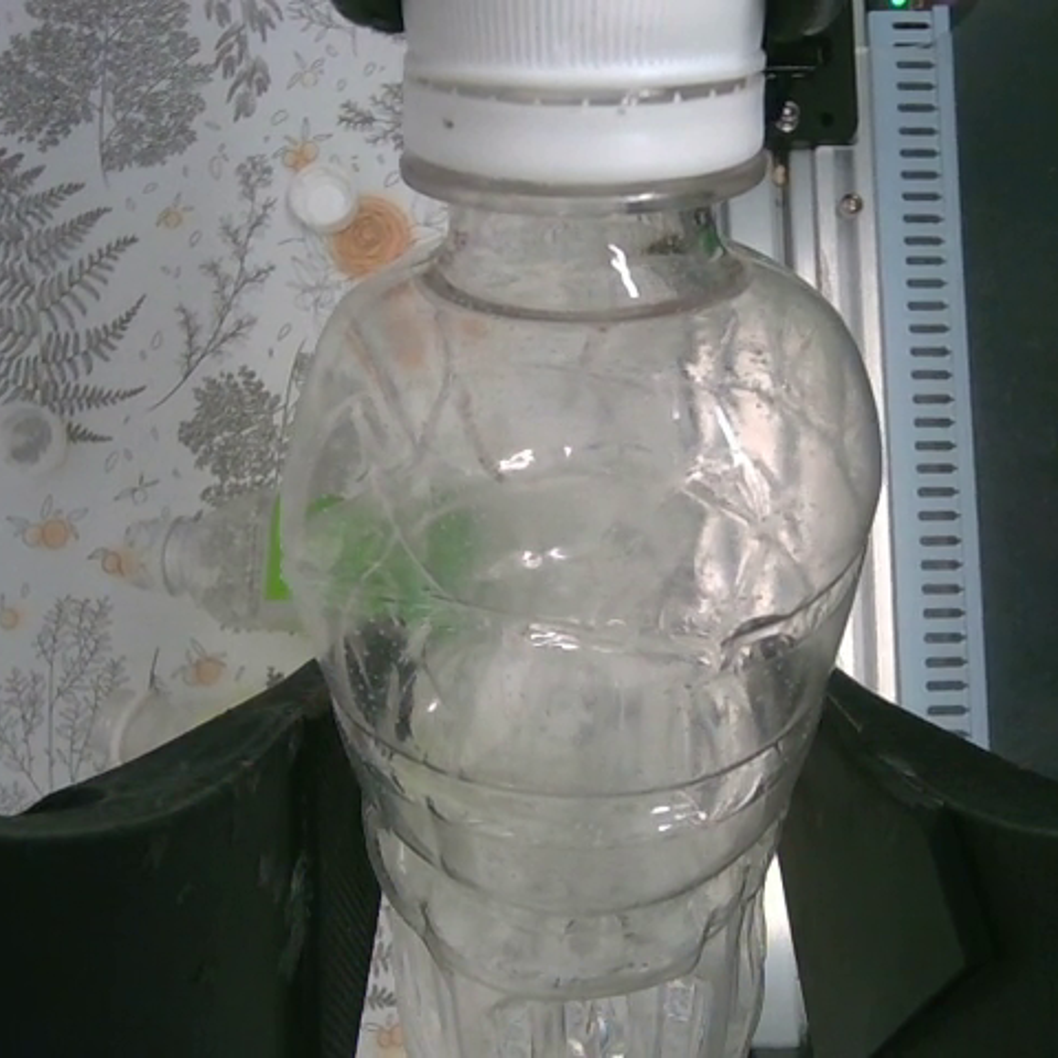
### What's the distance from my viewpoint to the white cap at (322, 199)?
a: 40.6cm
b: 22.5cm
a

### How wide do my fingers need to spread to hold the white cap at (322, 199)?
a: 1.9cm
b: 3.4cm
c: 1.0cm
b

